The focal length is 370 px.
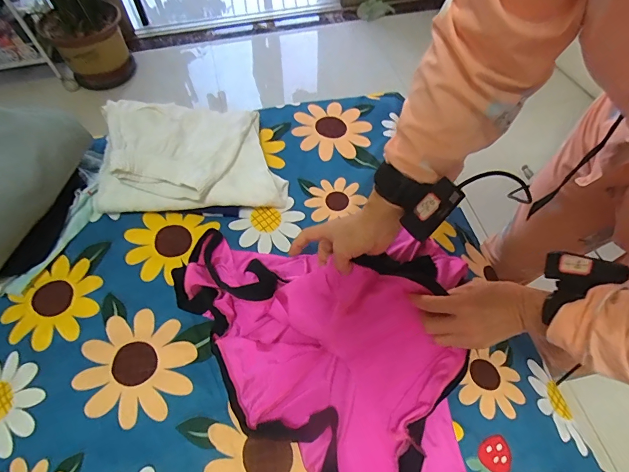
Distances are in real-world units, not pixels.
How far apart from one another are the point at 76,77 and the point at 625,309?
7.202 feet

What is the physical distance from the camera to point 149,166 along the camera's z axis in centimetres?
61.9

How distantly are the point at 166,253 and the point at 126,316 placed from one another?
12.0 centimetres

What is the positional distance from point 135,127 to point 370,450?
2.051 feet

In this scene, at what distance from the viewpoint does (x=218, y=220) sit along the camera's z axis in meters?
0.66

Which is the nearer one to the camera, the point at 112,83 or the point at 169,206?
the point at 169,206

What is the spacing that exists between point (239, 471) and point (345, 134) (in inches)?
23.76

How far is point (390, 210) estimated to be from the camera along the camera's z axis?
43.2 cm

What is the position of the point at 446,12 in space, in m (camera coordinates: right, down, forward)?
(0.116, -0.197, 0.325)

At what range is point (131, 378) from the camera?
0.52 metres

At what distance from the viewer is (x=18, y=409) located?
0.50 meters

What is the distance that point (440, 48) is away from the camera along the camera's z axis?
0.34 m

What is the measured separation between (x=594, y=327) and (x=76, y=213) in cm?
75.0

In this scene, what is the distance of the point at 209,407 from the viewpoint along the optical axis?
506 millimetres

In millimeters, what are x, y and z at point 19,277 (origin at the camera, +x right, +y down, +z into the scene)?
(-471, 66, 588)

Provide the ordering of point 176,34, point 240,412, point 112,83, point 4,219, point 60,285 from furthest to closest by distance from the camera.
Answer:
point 176,34, point 112,83, point 60,285, point 4,219, point 240,412

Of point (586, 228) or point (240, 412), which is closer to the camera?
point (240, 412)

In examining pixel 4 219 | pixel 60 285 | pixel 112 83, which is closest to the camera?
pixel 4 219

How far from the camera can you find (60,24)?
1.64m

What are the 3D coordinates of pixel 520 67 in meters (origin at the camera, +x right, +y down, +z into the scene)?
(0.173, -0.142, 0.311)

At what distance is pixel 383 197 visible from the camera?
432 mm

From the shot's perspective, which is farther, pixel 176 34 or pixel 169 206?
pixel 176 34

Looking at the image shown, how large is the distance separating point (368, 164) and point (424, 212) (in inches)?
12.94
